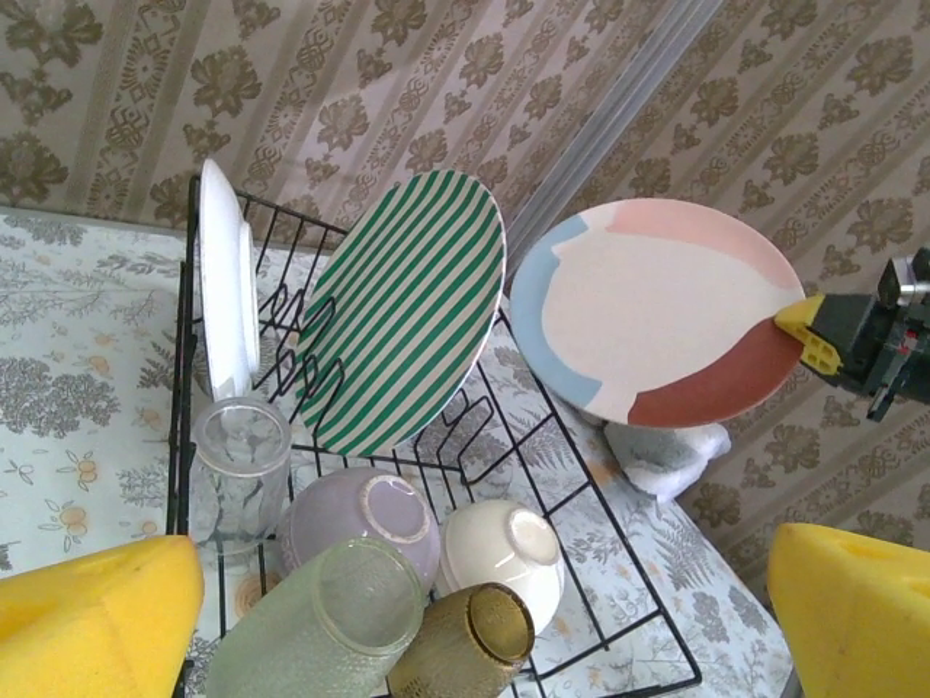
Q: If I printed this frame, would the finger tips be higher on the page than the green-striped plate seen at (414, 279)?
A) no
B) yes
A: A
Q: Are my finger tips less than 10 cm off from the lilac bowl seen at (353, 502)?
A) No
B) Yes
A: A
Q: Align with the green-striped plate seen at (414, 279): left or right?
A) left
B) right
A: A
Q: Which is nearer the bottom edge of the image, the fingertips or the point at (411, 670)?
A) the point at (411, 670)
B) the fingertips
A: A
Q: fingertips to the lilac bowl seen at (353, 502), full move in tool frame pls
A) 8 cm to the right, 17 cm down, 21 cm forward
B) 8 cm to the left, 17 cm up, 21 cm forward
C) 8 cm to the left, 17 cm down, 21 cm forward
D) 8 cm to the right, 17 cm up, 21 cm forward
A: C
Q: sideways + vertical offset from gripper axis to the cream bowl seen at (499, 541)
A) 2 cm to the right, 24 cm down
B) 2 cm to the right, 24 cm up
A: A
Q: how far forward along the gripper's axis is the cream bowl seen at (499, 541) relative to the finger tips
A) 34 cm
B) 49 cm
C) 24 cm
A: C
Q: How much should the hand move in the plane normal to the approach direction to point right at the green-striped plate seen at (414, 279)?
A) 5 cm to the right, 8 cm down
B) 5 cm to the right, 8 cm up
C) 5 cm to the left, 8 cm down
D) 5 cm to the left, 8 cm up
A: C
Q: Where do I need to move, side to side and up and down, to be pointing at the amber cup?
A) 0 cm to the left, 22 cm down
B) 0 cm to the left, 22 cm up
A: A
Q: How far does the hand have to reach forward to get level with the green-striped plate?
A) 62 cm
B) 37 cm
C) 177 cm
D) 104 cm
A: B
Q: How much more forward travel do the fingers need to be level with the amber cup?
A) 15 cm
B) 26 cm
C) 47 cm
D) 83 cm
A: A
